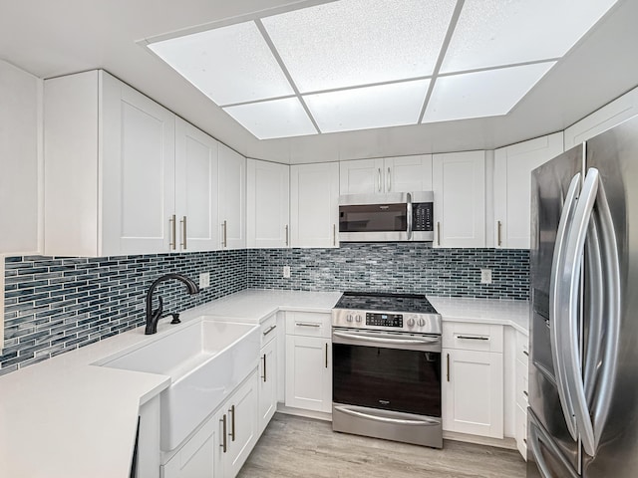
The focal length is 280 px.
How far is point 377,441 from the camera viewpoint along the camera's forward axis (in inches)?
80.4

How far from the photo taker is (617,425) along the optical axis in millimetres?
661

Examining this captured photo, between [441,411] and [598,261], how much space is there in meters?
1.72

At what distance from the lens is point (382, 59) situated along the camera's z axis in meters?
1.13

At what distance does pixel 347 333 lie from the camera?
212 centimetres

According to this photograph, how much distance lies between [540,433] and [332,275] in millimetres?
1959

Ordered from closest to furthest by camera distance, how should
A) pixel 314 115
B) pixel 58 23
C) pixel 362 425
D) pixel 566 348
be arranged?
pixel 566 348 → pixel 58 23 → pixel 314 115 → pixel 362 425

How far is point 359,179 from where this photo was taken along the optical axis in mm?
2553

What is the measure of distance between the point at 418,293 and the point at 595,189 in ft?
6.66

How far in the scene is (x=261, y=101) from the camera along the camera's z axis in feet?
4.87

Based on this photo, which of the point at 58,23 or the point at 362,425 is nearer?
the point at 58,23

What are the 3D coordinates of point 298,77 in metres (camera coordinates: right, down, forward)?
(-0.09, -0.73, 1.26)

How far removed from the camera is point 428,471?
178 cm

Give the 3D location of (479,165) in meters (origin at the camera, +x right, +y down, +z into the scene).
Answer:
(1.32, -0.60, 2.30)

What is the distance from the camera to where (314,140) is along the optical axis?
208cm

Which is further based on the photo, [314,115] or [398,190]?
[398,190]

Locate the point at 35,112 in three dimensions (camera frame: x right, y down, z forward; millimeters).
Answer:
(-1246, -558, 1229)

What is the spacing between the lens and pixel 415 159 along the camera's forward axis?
95.7 inches

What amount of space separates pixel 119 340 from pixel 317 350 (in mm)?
1335

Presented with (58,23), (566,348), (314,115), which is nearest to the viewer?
(566,348)

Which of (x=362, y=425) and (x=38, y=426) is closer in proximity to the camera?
(x=38, y=426)

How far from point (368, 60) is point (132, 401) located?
150cm

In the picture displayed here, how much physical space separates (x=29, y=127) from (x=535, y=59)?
83.9 inches
